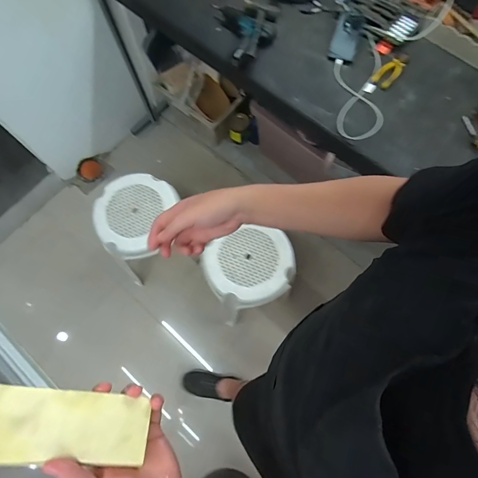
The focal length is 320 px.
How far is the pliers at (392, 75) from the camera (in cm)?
96.8
